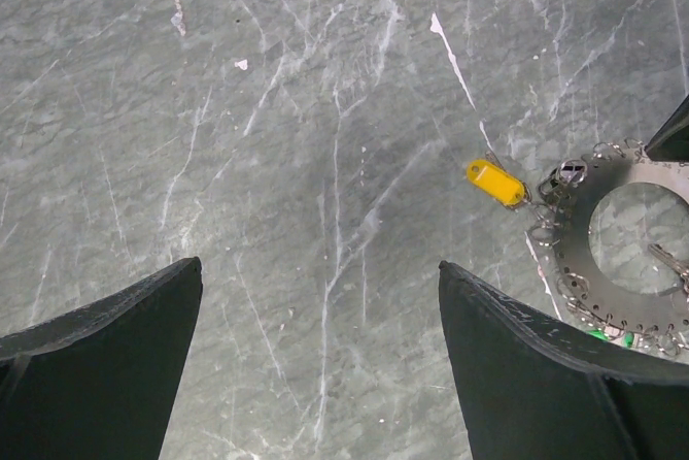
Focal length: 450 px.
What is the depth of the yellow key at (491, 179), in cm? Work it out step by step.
Physical size ≈ 4.9 cm
Edges: (470, 165), (522, 200)
Apparent size = √((522 − 470)² + (200 − 165)²) = 63 px
Distance from the camera = focal length × physical size ÷ apparent size = 450 × 4.9 ÷ 63 = 35.0 cm
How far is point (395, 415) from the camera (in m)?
0.319
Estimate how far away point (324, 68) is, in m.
0.393
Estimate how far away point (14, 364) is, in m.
0.065
